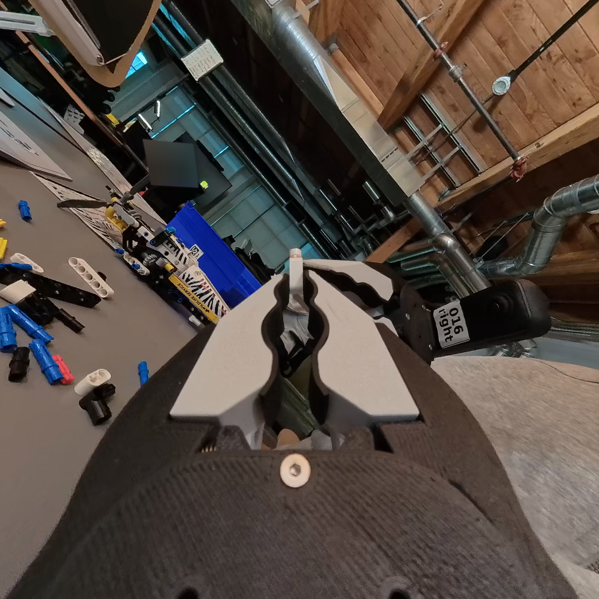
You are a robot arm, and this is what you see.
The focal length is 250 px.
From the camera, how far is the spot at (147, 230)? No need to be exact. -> 0.3 meters.
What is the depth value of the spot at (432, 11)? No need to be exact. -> 2.1 meters.
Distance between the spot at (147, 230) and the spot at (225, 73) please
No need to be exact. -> 6.0 meters.
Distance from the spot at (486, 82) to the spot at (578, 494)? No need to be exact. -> 3.2 meters.
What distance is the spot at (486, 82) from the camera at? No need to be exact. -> 2.2 meters.
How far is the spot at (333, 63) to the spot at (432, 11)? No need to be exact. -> 0.9 meters.
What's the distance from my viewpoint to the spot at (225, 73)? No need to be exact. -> 4.6 meters.
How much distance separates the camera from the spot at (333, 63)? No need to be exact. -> 2.6 meters.
